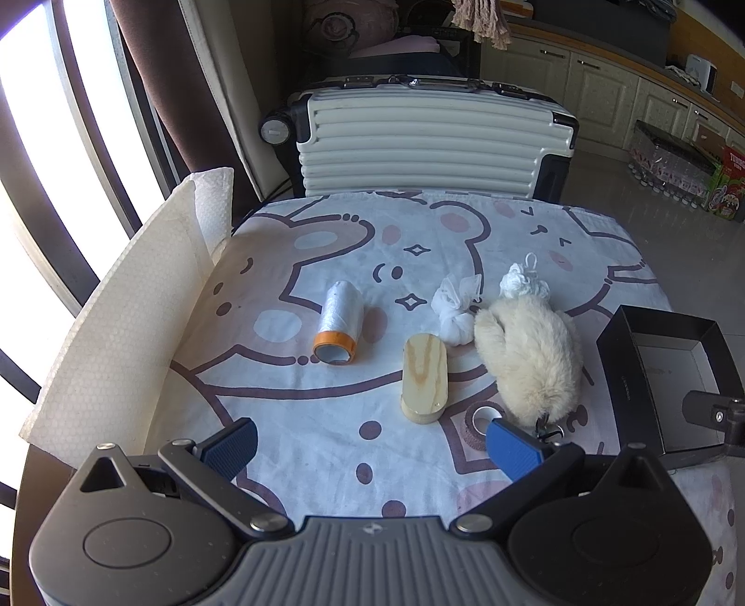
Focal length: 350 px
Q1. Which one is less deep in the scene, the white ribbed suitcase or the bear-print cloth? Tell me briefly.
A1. The bear-print cloth is in front.

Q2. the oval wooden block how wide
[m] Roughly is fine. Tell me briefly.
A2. The oval wooden block: about 0.04 metres.

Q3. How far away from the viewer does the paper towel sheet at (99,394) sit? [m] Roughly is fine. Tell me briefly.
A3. About 0.26 metres from the camera.

